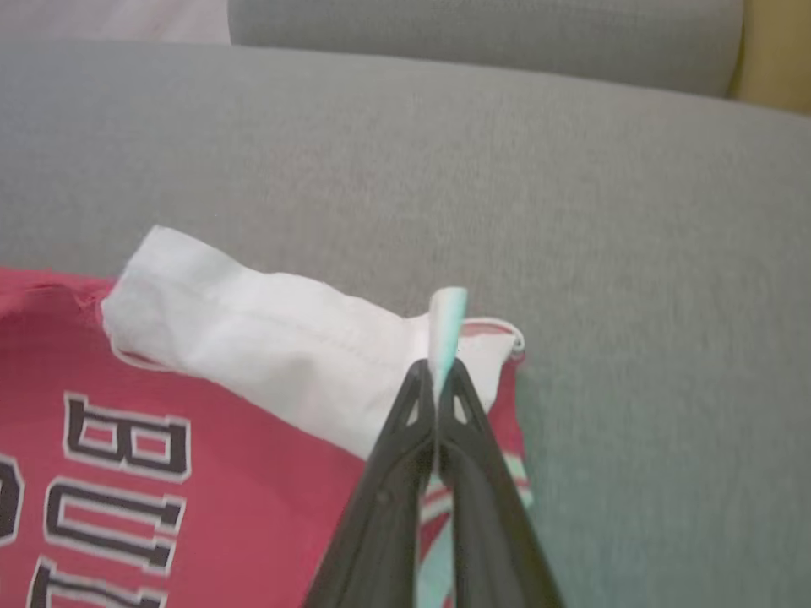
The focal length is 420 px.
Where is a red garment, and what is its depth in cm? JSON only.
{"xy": [184, 495], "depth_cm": 16.7}
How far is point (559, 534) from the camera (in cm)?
16.2
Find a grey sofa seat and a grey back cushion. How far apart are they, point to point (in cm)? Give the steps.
Grey sofa seat: pixel (714, 243), depth ≈ 21.3 cm
Grey back cushion: pixel (654, 43), depth ≈ 39.1 cm
Gap in the image plane ≈ 24.5 cm
Depth gap = 39.1 − 21.3 = 17.8 cm
Straight-line distance = √(gap in the image plane² + depth gap²) = √(24.5² + 17.8²) = 30.3 cm
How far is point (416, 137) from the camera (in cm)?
25.1
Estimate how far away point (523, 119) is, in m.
0.26
